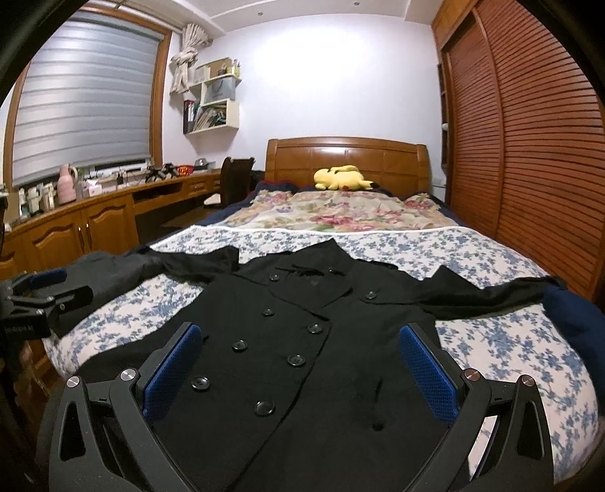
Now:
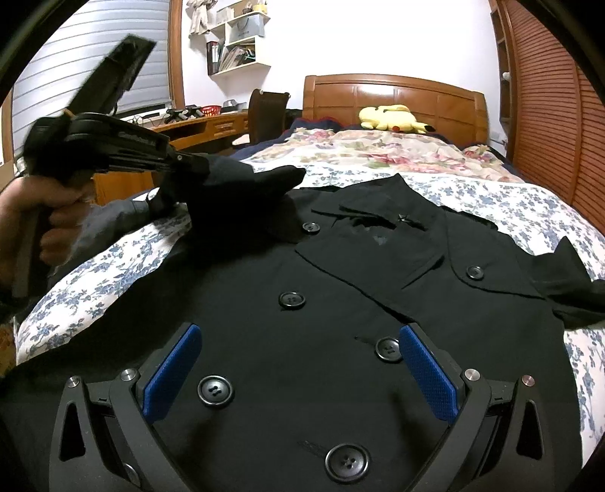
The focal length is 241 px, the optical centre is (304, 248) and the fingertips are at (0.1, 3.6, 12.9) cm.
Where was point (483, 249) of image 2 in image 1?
[378, 282]
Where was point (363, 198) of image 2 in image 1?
[307, 258]
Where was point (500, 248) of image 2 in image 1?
[392, 280]
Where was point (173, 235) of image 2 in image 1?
[189, 282]
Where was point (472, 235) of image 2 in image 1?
[373, 275]
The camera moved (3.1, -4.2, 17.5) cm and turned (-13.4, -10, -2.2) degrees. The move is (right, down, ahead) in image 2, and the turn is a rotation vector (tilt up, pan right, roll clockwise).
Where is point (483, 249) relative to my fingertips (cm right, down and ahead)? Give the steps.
Match in image 1: (378, 282)
Lens distortion: too large to triangulate
Estimated depth ≈ 21.4 cm
Right of the camera ≈ 20.0 cm
Down from the camera ≈ 0.2 cm
Offset = (right, down, depth) − fingertips = (20.0, 0.2, 21.4) − (0.1, 3.6, 12.9) = (19.9, -3.4, 8.5) cm
Between the fingers? no
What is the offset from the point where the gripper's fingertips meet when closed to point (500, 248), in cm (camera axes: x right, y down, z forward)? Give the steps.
Match in image 1: (392, 280)
Lens distortion: too large to triangulate
Estimated depth ≈ 21.0 cm
Right of the camera ≈ 22.6 cm
Down from the camera ≈ 0.1 cm
Offset = (right, down, depth) − fingertips = (22.6, 0.1, 21.0) − (0.1, 3.6, 12.9) = (22.5, -3.5, 8.1) cm
Between the fingers? no
